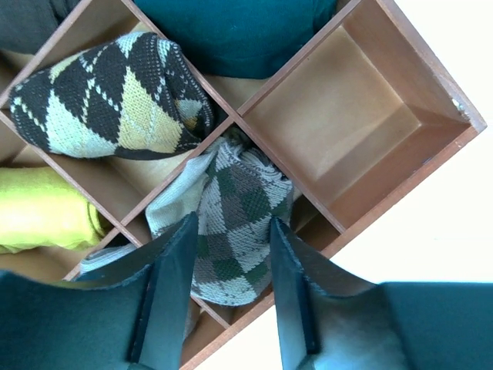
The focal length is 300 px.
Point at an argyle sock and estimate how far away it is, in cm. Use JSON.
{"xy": [125, 98], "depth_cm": 13.0}
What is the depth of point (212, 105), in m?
0.149
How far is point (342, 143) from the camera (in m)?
0.187
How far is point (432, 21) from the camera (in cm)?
18.1
